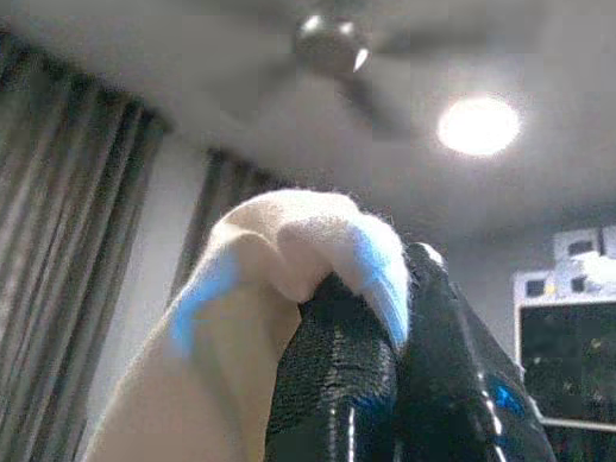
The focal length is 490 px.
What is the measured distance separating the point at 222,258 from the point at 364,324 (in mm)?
38

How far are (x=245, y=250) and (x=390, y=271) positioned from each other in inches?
1.20

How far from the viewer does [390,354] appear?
0.062m

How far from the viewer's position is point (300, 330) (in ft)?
0.217

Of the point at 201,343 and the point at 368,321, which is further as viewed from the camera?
the point at 201,343

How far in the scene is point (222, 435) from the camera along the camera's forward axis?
0.093 meters

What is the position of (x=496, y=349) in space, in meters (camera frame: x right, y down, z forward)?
(0.025, 0.016, 0.063)

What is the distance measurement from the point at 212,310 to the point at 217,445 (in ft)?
0.083

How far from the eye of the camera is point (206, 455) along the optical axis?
0.092 meters

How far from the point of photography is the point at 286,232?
78 mm

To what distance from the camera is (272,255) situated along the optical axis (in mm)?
82

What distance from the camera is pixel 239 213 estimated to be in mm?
99

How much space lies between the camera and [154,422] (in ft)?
0.311

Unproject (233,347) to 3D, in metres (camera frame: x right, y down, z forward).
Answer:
(-0.014, 0.022, 0.094)

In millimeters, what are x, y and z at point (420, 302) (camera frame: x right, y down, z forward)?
(16, 10, 68)

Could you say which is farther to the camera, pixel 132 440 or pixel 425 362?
pixel 132 440

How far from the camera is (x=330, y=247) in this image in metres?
0.070

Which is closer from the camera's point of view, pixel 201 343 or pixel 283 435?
pixel 283 435
